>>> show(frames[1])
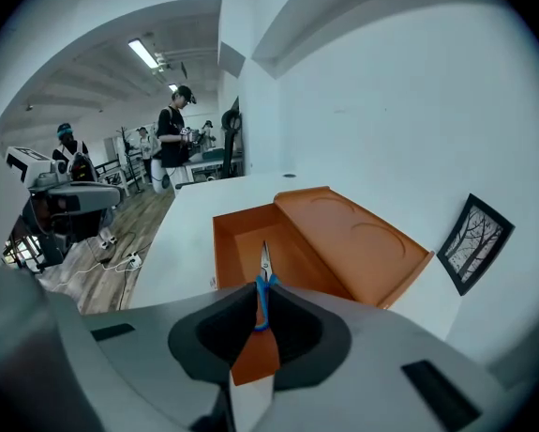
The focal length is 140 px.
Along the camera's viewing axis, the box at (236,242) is 28 centimeters out.
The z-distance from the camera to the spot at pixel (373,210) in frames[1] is 42 centimeters.
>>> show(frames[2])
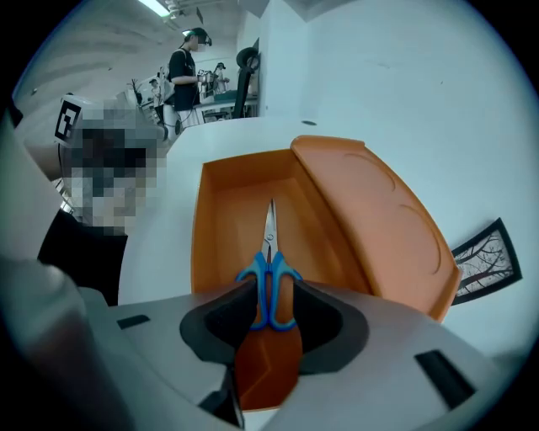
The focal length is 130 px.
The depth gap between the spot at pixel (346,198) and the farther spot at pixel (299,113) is 59 centimeters.
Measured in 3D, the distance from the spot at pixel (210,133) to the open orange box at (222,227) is 43 centimeters.
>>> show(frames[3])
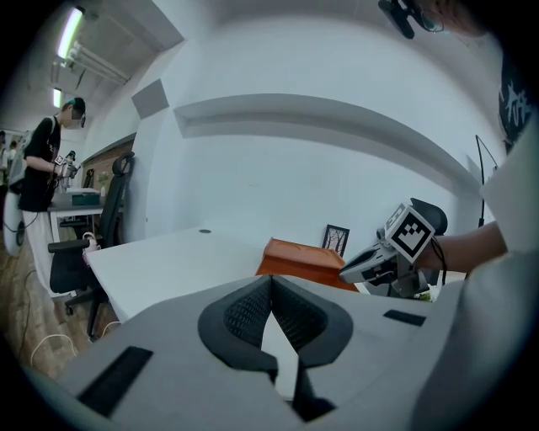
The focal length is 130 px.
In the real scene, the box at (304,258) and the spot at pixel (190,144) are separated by 104 centimeters, point to point.
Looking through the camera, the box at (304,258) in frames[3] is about 38 centimeters away.
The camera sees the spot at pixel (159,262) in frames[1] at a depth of 23 centimeters.
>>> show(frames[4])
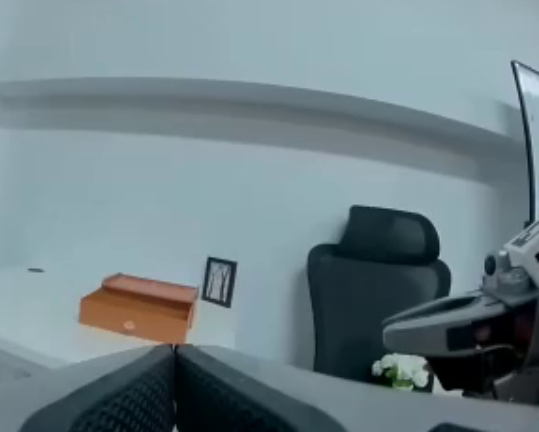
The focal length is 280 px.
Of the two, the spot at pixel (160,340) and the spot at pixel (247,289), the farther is the spot at pixel (247,289).
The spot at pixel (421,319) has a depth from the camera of 23 centimeters.
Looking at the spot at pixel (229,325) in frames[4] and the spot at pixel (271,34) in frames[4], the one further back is the spot at pixel (271,34) in frames[4].
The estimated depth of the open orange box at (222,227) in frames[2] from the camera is 16 centimeters.
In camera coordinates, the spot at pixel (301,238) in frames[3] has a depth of 69 centimeters.
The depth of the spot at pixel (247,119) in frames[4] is 110 centimeters.
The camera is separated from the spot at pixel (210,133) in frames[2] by 39 centimeters.
